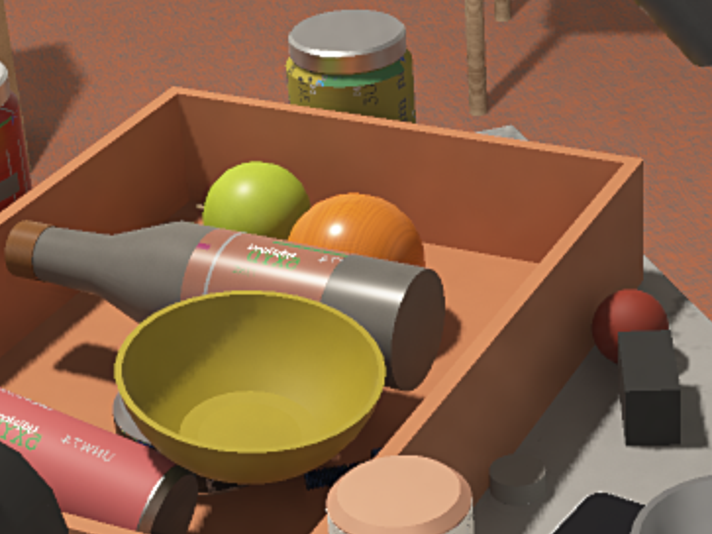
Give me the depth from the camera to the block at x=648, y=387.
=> 38.2 inches
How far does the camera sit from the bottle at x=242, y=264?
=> 38.5 inches
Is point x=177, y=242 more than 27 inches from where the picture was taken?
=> Yep
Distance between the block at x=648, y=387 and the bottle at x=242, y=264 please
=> 8.1 inches
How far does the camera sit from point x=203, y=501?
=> 37.9 inches
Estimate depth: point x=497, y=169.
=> 44.4 inches
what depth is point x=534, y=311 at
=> 38.5 inches
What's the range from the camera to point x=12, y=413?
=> 36.1 inches
